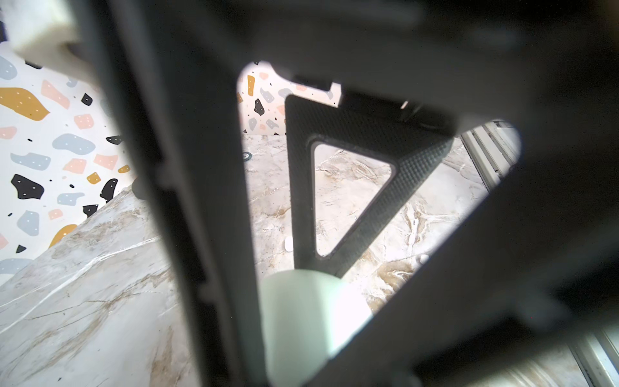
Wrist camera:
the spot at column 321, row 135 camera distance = 8.5 centimeters.
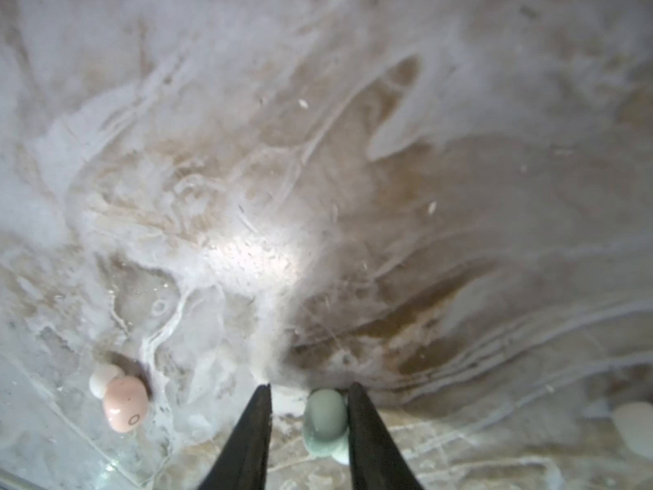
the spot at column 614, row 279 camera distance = 7.0 centimeters.
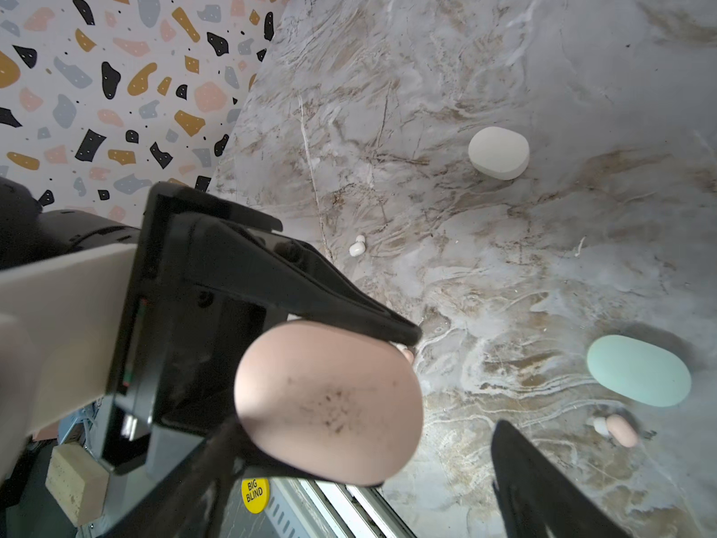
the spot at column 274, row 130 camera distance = 53.8 centimeters.
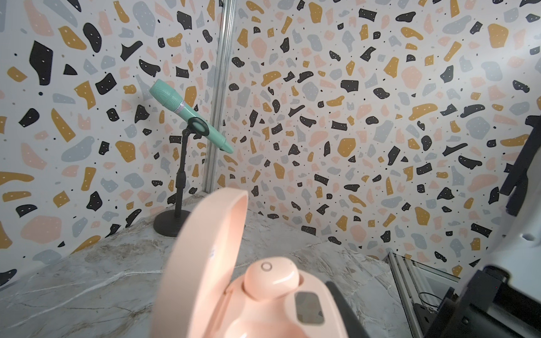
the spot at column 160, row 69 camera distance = 55.8 centimeters.
